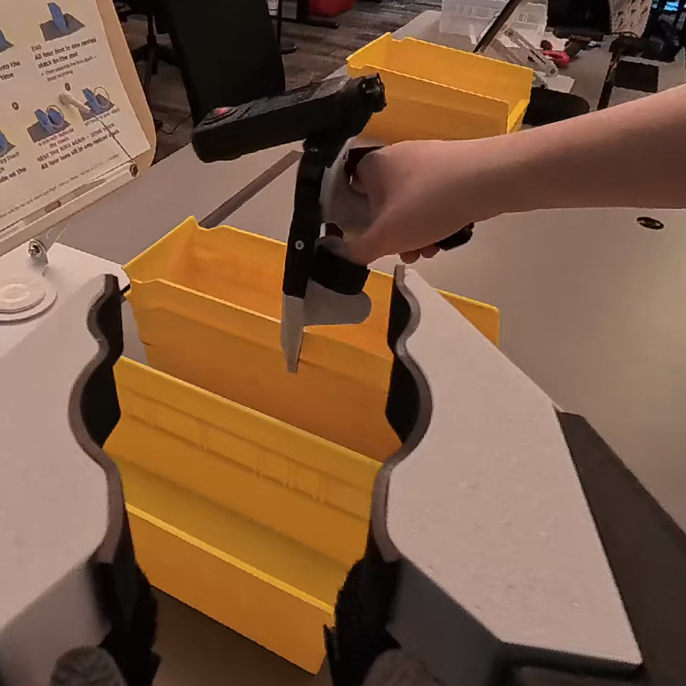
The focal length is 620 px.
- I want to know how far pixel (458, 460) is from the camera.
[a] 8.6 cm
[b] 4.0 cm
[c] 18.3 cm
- [a] 8.6 cm
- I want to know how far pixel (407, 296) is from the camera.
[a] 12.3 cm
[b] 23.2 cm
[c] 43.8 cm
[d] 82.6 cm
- [a] 12.3 cm
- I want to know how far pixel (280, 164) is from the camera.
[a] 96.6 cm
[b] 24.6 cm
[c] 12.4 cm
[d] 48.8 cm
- [a] 96.6 cm
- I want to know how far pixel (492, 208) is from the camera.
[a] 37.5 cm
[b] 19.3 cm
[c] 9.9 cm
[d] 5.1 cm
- [a] 37.5 cm
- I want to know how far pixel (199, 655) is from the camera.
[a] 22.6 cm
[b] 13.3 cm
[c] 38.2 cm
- [c] 38.2 cm
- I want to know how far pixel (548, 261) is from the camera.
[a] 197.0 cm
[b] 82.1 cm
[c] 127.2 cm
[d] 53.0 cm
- [b] 82.1 cm
